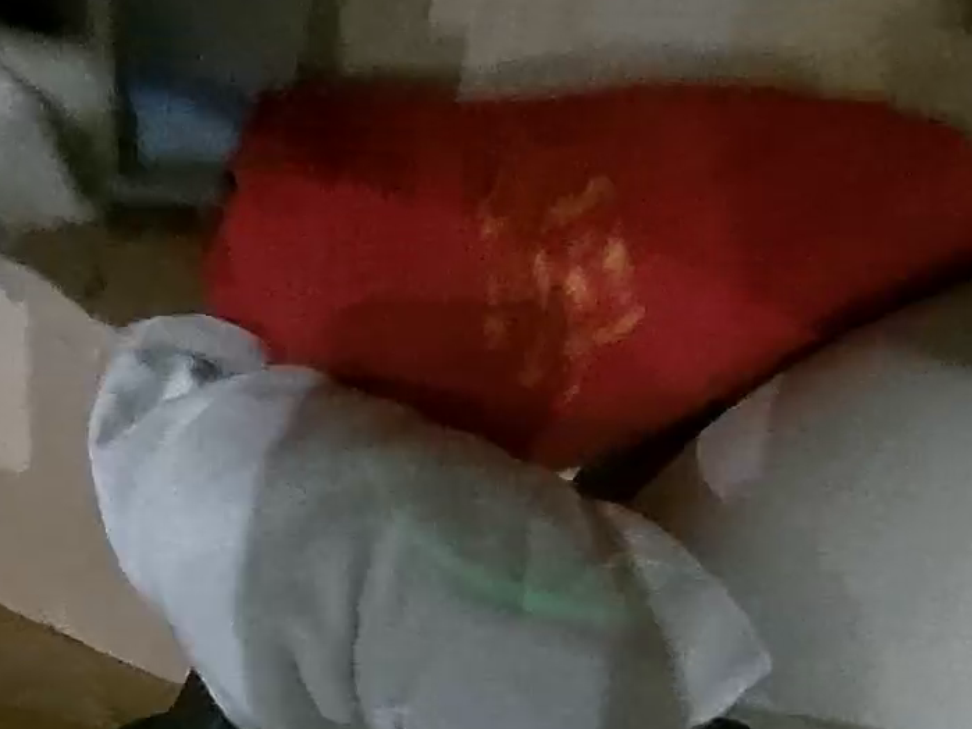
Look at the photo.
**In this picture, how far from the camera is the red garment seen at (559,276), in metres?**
0.127

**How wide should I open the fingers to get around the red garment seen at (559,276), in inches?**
2.4

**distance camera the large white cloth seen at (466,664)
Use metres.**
0.095

